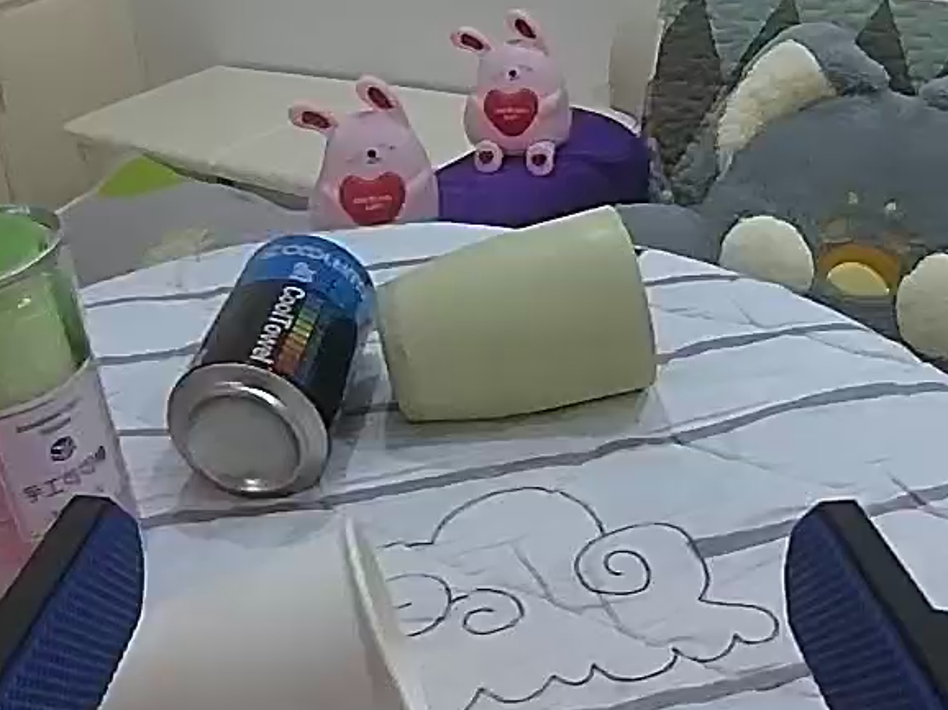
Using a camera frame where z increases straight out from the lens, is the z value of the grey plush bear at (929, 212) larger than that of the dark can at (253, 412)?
yes
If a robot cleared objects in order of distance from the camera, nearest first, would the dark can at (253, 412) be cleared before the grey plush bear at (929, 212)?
yes
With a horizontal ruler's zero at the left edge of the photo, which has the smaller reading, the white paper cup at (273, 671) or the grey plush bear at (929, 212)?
the white paper cup
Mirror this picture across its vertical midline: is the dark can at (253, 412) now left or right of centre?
right
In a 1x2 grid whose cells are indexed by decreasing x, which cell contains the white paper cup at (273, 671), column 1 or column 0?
column 1
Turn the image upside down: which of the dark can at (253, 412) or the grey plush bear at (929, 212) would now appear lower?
the grey plush bear
